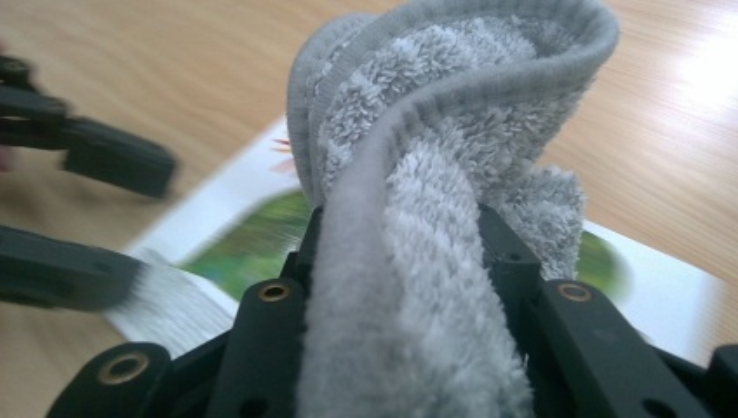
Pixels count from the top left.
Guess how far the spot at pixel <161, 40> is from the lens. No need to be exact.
Approximately 255 mm.
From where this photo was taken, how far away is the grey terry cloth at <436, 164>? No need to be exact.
Approximately 87 mm.
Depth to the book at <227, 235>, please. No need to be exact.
Approximately 146 mm.
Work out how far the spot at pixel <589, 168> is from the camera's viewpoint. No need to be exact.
Approximately 175 mm.
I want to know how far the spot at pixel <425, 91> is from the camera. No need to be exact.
Approximately 90 mm.
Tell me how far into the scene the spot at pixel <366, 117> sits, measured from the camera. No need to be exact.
Approximately 93 mm.
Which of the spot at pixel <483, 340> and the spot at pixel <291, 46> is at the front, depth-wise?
The spot at pixel <483, 340>.
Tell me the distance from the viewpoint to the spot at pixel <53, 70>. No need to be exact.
Approximately 238 mm.
